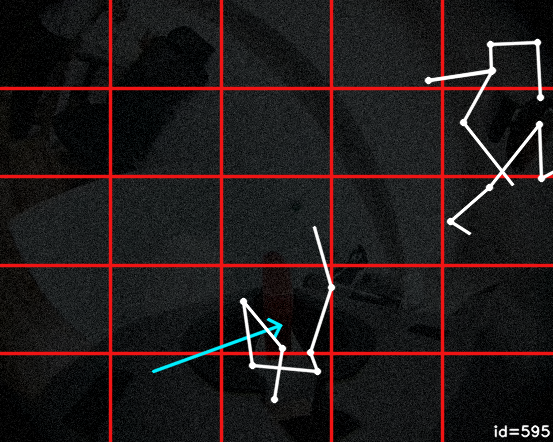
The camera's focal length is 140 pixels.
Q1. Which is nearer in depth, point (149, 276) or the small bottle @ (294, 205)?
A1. Point (149, 276)

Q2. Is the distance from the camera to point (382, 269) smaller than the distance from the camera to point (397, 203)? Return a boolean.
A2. False

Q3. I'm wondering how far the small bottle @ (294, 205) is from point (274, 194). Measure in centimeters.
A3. Around 16.2 centimeters

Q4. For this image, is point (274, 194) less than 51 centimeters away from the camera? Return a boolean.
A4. False

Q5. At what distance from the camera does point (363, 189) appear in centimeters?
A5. Around 96.7 centimeters

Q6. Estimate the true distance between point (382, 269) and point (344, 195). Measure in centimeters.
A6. Around 114.8 centimeters

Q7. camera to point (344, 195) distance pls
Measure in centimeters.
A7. Around 98.1 centimeters

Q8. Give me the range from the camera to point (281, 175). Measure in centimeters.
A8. Around 91.2 centimeters

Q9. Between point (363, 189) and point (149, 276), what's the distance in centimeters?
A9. Around 121.3 centimeters

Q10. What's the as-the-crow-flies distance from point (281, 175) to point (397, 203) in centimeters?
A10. Around 90.9 centimeters

